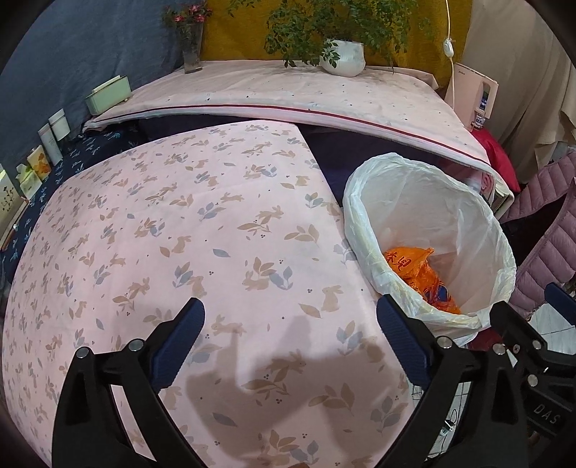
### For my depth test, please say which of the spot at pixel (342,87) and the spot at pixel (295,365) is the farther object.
the spot at pixel (342,87)

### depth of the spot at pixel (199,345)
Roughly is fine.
6 in

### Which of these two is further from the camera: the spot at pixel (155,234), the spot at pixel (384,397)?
the spot at pixel (155,234)

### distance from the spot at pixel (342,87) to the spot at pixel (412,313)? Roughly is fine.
23 in

